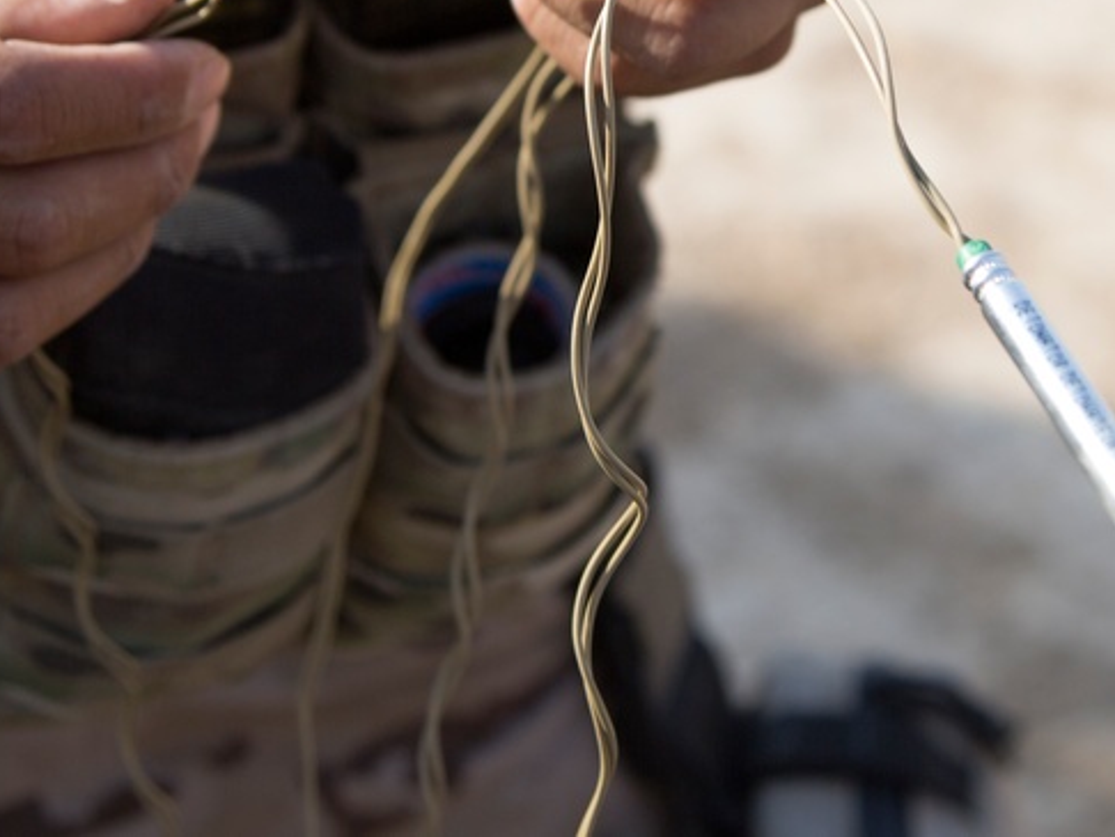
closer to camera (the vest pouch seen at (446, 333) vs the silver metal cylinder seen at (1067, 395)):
silver metal cylinder
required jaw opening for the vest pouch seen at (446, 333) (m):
0.067
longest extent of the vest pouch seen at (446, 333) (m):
0.148
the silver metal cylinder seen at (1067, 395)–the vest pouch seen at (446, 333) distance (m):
0.279
